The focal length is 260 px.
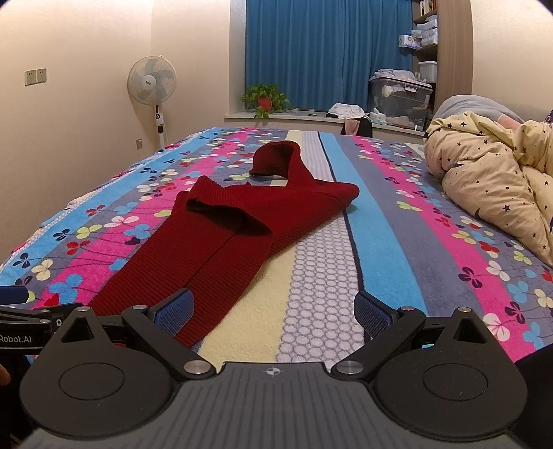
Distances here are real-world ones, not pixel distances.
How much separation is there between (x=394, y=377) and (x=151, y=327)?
0.239 ft

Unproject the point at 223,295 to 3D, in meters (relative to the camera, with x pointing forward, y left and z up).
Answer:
(0.340, 0.067, -0.086)

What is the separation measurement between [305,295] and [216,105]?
2.16m

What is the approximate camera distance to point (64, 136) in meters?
1.18

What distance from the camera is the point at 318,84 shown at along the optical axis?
2404 mm

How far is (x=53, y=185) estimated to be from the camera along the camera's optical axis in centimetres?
115.6

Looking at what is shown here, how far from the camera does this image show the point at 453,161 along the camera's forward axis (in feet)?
2.35

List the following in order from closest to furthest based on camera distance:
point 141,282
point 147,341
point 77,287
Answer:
point 147,341
point 141,282
point 77,287

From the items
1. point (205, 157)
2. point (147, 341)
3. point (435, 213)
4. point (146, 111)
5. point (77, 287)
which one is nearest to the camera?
point (147, 341)

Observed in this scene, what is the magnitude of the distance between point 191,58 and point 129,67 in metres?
0.57

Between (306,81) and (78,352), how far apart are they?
2.90 m

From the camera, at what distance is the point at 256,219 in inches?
16.94

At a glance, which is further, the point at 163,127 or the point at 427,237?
the point at 163,127

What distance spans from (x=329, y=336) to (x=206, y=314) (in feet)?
0.52

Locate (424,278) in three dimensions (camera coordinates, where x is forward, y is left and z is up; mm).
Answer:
(397, -267, -82)

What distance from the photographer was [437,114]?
98.7 centimetres

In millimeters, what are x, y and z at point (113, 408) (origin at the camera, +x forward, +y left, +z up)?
(37, 33, -37)

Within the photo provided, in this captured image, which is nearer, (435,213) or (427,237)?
(427,237)

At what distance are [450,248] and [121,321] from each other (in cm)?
60.9

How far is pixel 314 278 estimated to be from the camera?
1.305 ft

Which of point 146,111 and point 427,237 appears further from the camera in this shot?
point 146,111

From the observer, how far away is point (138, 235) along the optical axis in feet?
1.61

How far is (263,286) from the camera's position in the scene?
380mm
